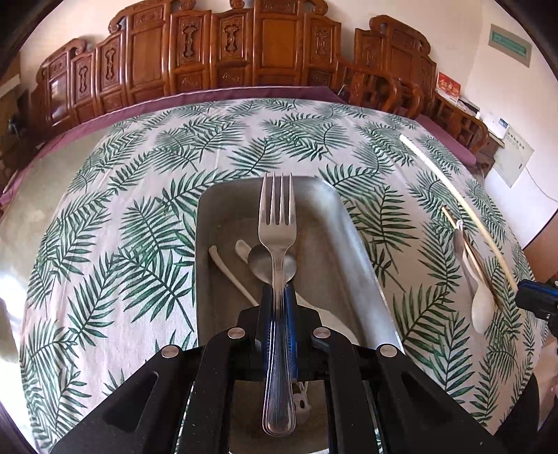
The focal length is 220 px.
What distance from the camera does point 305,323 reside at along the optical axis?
8.9 centimetres

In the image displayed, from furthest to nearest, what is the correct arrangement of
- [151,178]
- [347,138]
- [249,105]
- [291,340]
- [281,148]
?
[249,105] → [347,138] → [281,148] → [151,178] → [291,340]

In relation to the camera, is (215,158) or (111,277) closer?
(111,277)

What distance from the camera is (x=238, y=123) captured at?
372mm

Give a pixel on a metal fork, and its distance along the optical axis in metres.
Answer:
[277,235], 0.153 metres

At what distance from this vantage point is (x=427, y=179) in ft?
1.086

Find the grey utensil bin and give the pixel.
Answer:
(362, 258)

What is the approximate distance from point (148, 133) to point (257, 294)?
1.327 ft

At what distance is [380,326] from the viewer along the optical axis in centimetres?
13.3

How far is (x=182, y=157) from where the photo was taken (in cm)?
29.5

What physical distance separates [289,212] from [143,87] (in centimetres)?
124.8

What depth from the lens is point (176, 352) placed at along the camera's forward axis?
2.61 inches

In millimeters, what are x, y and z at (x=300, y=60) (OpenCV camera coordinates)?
(117, -953, 858)

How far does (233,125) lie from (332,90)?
94.6cm

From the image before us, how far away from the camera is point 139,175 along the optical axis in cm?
26.7

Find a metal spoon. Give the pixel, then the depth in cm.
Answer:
[259,262], 19.4 cm

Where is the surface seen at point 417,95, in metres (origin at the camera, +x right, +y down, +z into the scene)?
(0.545, -0.556, 0.567)

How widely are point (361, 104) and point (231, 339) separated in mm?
1031

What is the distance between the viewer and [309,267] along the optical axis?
7.91 inches

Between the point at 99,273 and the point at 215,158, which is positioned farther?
the point at 215,158
